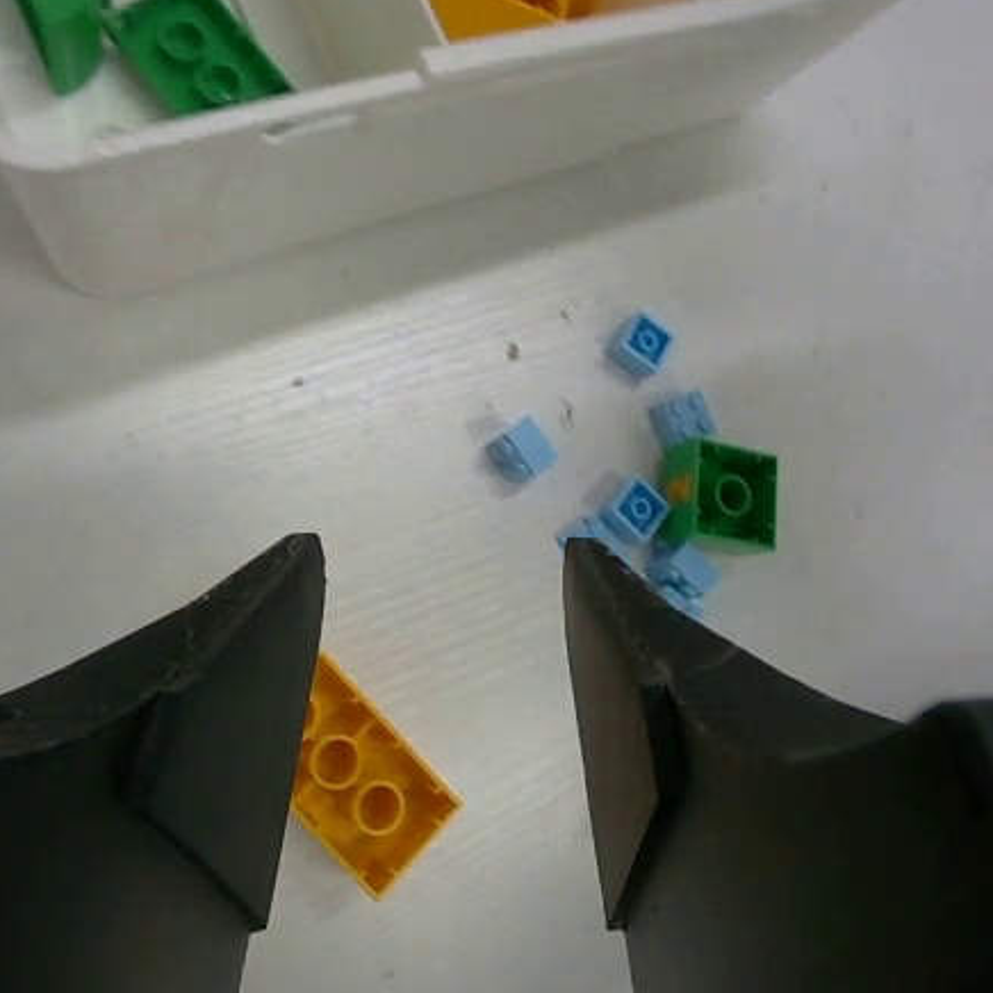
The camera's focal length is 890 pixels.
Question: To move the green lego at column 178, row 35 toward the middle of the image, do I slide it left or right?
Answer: right

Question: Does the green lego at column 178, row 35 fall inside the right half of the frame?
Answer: no

